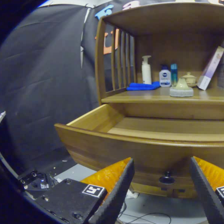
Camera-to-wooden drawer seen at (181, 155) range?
12.9 centimetres.

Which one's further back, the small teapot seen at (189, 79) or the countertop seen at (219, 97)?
The small teapot.

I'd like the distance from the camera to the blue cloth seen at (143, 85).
53.9 centimetres.

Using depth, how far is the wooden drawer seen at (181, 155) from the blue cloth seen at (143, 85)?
46.2 centimetres.

